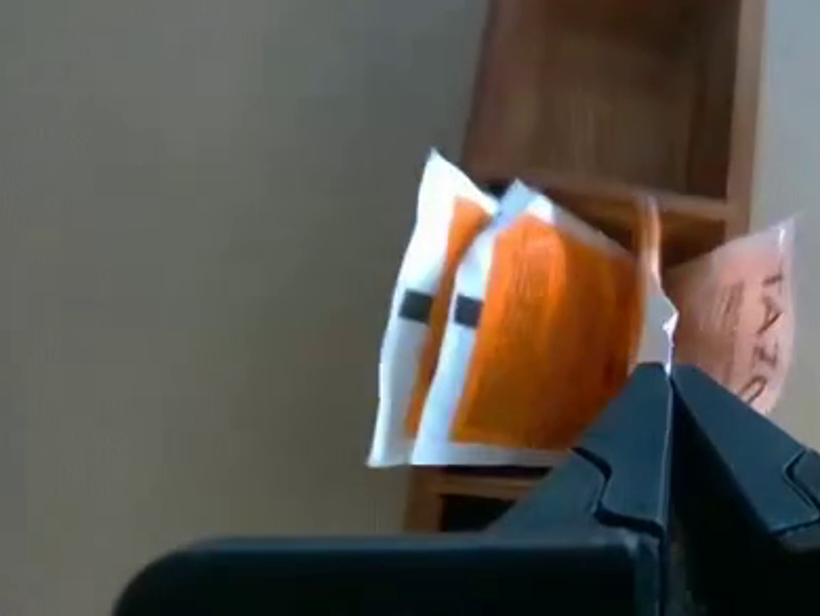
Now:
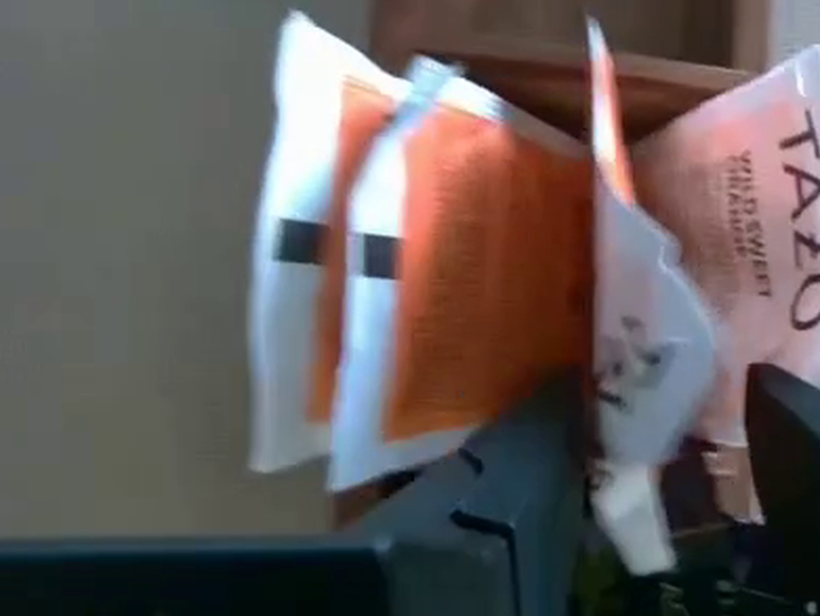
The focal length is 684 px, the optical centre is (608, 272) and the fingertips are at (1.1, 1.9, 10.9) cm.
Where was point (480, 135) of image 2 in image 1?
[548, 238]
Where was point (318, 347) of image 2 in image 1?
[419, 382]
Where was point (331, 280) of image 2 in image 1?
[434, 335]
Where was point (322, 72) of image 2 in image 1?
[445, 193]
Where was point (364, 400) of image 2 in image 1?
[443, 414]
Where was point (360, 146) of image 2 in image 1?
[463, 241]
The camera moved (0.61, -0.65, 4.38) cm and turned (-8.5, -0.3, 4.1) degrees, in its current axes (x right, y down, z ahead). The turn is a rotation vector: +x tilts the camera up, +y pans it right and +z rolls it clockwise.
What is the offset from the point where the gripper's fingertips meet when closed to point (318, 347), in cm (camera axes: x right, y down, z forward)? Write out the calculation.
In image 1: (419, 382)
Lens distortion: small
Corrected for the turn = (419, 382) rotated by (8.5, 0.3, -4.1) degrees = (430, 292)
Parallax in x = 430 - 318 = 112 px
Pixels from centre = 430 - 608 = -178 px
Depth = (focal length · move right - pixels from centre · move ahead) / parallax = (684 · 0.61 - (-178) · 4.38) / 112 = (417.24 - (-779.64)) / 112 = 1196.88 / 112 = 10.7 cm
Right of the camera = (x - centre x) · depth / focal length = (318 - 608) · 10.7 / 684 = -4.5 cm
Down from the camera = (y - centre y) · depth / focal length = (347 - 272) · 10.7 / 684 = 1.2 cm
From the fingertips = (right, down, depth) - fingertips = (-4.5, 1.2, 10.7) - (1.1, 1.9, 10.9) = (-5.6, -0.7, -0.2) cm
Would closing now pinch that exact spot? no
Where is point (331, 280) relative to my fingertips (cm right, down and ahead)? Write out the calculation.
In image 1: (434, 335)
Lens distortion: small
Corrected for the turn = (434, 335) rotated by (8.5, 0.3, -4.1) degrees = (440, 245)
Parallax in x = 440 - 331 = 109 px
Pixels from centre = 440 - 608 = -168 px
Depth = (focal length · move right - pixels from centre · move ahead) / parallax = (684 · 0.61 - (-168) · 4.38) / 109 = (417.24 - (-735.84)) / 109 = 1153.08 / 109 = 10.6 cm
Right of the camera = (x - centre x) · depth / focal length = (331 - 608) · 10.6 / 684 = -4.3 cm
Down from the camera = (y - centre y) · depth / focal length = (280 - 272) · 10.6 / 684 = 0.1 cm
From the fingertips = (right, down, depth) - fingertips = (-4.3, 0.1, 10.6) - (1.1, 1.9, 10.9) = (-5.4, -1.8, -0.3) cm
Would closing now pinch that exact spot? no
